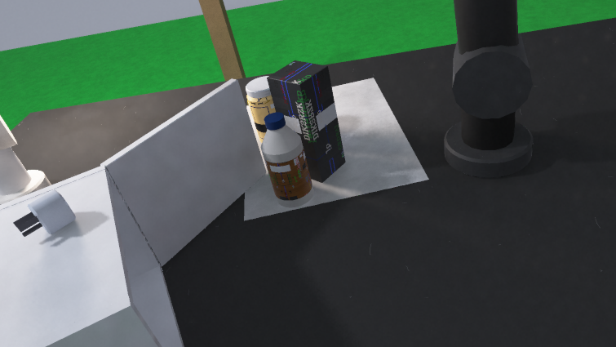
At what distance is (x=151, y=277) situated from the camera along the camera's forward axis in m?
0.660

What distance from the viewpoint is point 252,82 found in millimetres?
869

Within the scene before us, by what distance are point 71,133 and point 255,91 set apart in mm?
573

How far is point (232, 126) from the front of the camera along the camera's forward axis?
736mm

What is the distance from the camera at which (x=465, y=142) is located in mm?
724

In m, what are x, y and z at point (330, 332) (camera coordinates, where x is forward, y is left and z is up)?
(0.541, -0.027, -0.187)

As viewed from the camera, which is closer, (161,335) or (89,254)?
(89,254)

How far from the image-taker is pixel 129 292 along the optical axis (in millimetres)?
401

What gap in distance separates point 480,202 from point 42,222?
0.555m

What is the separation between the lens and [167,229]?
679mm

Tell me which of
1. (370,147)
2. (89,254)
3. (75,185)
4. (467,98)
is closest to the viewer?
(89,254)

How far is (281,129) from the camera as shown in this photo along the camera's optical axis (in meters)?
0.678

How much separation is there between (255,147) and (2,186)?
0.490 meters

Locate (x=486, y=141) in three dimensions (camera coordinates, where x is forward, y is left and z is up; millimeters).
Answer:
(692, -275, 49)

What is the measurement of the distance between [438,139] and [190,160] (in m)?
0.430

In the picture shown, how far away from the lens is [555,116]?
0.797 m

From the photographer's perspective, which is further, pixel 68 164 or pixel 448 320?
pixel 68 164

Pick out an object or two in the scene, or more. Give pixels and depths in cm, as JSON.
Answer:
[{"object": "bottle", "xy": [285, 162], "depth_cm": 68.8}, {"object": "plug", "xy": [46, 214], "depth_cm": 46.8}, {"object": "box", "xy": [310, 114], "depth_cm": 70.4}]
